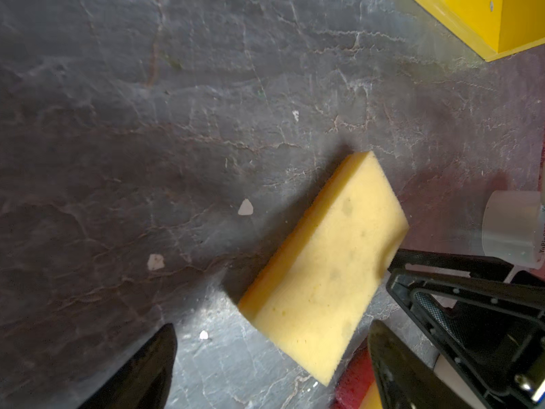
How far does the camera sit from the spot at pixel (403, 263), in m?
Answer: That's 0.18m.
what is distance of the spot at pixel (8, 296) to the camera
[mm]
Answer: It's about 79mm away.
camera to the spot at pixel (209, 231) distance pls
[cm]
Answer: Depth: 11cm.
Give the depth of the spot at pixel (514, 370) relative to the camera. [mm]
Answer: It's 114mm away.
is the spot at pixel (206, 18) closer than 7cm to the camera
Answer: no
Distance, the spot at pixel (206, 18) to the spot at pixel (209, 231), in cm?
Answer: Around 9cm, point to point.
